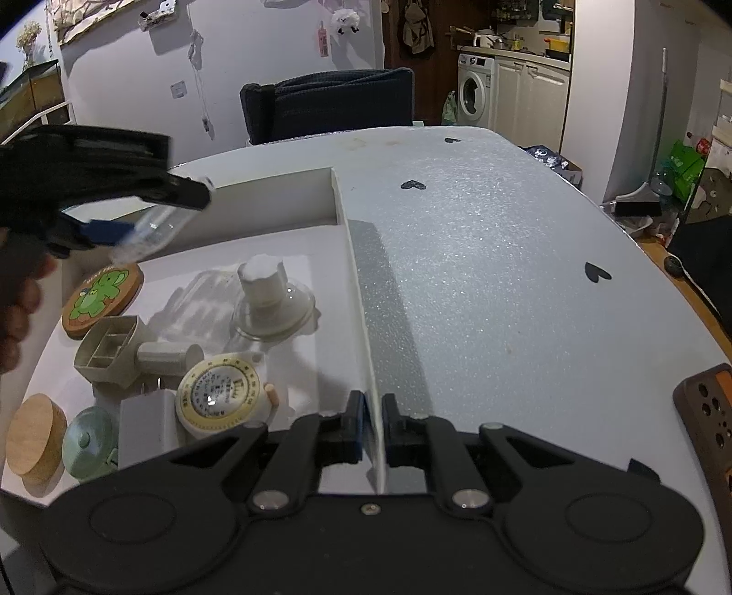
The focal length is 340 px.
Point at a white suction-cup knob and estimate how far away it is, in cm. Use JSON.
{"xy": [263, 278], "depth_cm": 18.6}
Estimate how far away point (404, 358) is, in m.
0.189
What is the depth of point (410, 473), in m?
0.138
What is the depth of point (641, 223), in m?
1.143
